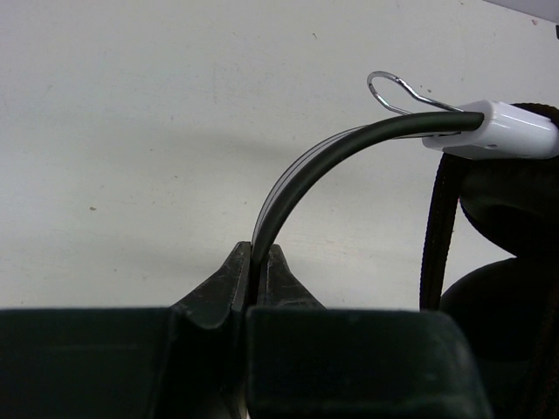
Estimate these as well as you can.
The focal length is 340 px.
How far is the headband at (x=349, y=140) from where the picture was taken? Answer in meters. 0.123 m.
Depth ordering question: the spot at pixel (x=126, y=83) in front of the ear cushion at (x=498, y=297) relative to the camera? No.
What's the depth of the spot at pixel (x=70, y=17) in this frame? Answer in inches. 18.0 in.
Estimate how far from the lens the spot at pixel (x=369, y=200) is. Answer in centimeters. 49.3 cm.
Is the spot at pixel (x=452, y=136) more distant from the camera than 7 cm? Yes.
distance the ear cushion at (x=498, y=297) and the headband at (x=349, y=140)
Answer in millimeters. 114 mm.
